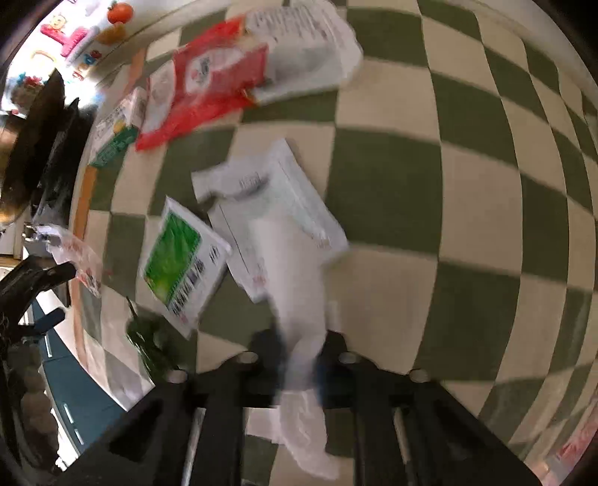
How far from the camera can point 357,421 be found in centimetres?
4.9

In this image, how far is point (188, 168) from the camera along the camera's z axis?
0.542 ft

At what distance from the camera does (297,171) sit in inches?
5.53

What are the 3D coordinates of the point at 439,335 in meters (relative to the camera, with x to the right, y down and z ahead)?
(0.087, 0.052, 0.114)

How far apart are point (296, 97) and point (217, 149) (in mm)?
73

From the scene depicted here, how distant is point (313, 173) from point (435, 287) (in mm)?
103

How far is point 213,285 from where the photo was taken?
151 millimetres

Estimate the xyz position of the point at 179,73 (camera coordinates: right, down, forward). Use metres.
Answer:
(-0.130, -0.194, 0.168)

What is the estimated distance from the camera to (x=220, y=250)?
0.148 metres

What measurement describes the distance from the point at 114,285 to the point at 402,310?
26.2 centimetres

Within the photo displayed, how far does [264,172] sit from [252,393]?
128mm

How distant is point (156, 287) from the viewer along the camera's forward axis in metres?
0.165

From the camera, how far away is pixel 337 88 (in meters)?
0.136

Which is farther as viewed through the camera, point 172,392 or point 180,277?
point 180,277

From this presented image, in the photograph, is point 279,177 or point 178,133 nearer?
point 279,177

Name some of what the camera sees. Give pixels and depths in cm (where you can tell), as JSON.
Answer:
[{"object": "white tissue", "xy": [295, 299]}, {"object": "red wrapper", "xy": [209, 90], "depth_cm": 15.5}, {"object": "green-and-white packet", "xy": [183, 262], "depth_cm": 15.7}, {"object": "checkered tablecloth", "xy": [467, 187], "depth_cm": 11.4}]

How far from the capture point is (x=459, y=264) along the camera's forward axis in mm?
114

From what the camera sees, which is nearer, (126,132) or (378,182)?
(378,182)
